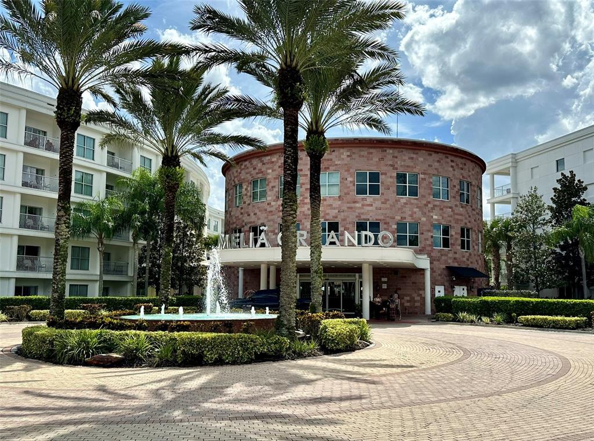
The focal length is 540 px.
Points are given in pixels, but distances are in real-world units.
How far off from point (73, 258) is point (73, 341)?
2719 cm

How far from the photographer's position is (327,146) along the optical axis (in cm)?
2277

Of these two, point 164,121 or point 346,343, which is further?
point 164,121

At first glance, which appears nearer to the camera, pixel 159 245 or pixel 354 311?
pixel 354 311

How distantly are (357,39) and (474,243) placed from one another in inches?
890

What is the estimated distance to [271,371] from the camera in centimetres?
1224

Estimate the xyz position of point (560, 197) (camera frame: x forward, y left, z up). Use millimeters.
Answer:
(39906, -19525, 1722)

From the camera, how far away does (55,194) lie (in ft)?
121

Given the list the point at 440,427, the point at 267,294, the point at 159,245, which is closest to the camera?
the point at 440,427

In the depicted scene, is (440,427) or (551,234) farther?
(551,234)

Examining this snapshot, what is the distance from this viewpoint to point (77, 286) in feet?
128

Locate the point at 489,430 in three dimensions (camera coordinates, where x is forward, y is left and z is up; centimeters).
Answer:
(748, -267, -291)

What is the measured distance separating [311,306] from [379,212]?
15357mm

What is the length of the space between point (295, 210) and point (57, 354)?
7.57 m

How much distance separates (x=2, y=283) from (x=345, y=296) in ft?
70.5

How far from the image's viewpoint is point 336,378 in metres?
11.4

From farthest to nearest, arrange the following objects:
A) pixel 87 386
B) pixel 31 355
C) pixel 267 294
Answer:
pixel 267 294 → pixel 31 355 → pixel 87 386

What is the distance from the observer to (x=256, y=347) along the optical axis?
13.7 metres

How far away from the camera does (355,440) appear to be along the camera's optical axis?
700 cm

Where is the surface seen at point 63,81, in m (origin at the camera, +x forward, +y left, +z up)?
(17.25, 7.49, 4.47)

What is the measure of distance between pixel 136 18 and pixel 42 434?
581 inches

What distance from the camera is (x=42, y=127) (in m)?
37.5

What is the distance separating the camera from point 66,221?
55.0ft
